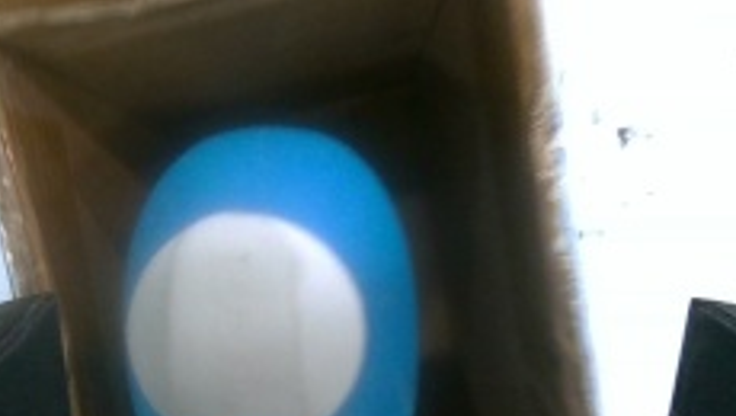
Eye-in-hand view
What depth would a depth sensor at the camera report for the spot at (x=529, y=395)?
about 0.152 m
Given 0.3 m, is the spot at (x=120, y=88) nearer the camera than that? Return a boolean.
true
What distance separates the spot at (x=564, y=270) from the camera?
about 0.123 m
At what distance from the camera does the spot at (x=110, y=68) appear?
about 0.153 m
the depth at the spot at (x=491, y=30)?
about 0.138 m
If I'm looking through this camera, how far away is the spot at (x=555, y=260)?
about 0.123 m
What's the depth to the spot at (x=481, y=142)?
about 0.163 m
